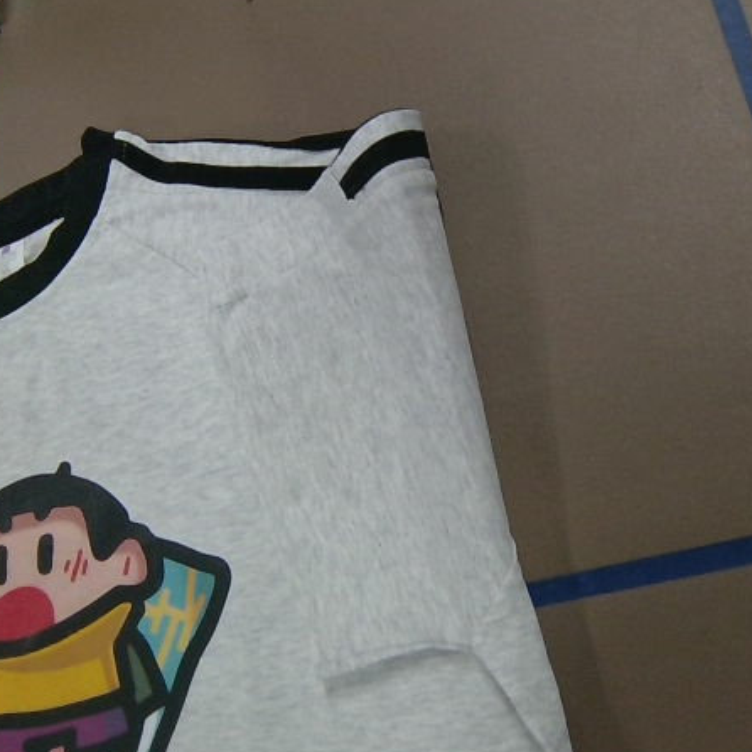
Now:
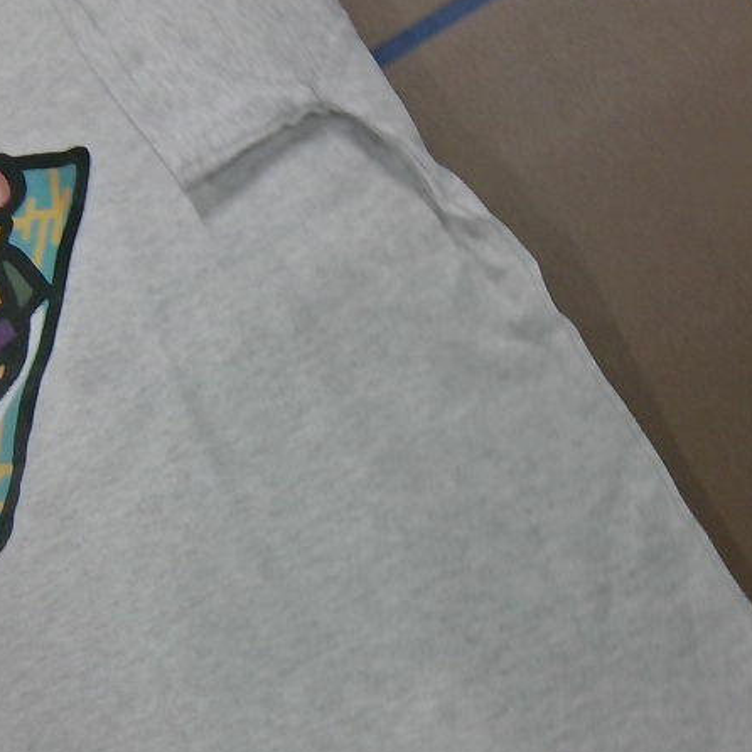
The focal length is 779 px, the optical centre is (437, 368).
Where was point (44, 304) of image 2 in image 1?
[160, 711]
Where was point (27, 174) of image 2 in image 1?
[167, 562]
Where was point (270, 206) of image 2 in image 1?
[398, 715]
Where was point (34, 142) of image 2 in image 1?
[179, 530]
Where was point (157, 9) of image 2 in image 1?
[325, 443]
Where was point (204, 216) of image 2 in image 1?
[330, 693]
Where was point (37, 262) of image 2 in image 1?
[161, 662]
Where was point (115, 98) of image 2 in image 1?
[266, 522]
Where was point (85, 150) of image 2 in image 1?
[226, 567]
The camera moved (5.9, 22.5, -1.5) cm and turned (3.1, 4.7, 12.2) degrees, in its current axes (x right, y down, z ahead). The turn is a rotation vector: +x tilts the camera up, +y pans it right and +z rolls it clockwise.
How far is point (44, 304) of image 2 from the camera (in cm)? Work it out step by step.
Same point in image 1: (160, 711)
Lens distortion: small
With the camera's turn undone = (160, 711) rotated by (-3.1, -4.7, -12.2) degrees = (166, 835)
Shift in y = 835 − 304 = 531 px
Pixels from centre = 835 − 368 = 467 px
Depth = (focal length × move down − pixels from centre × move ahead) ÷ shift = (779 × 22.5 − 467 × (-1.5)) ÷ 531 = (17527.5 − (-700.5)) ÷ 531 = 18228 ÷ 531 = 34.3 cm
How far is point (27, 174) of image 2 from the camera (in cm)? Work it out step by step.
Same point in image 1: (167, 562)
Lens distortion: small
With the camera's turn undone = (167, 562) rotated by (-3.1, -4.7, -12.2) degrees = (143, 676)
Shift in y = 676 − 174 = 502 px
Pixels from centre = 676 − 368 = 308 px
Depth = (focal length × move down − pixels from centre × move ahead) ÷ shift = (779 × 22.5 − 308 × (-1.5)) ÷ 502 = (17527.5 − (-462)) ÷ 502 = 17989.5 ÷ 502 = 35.8 cm
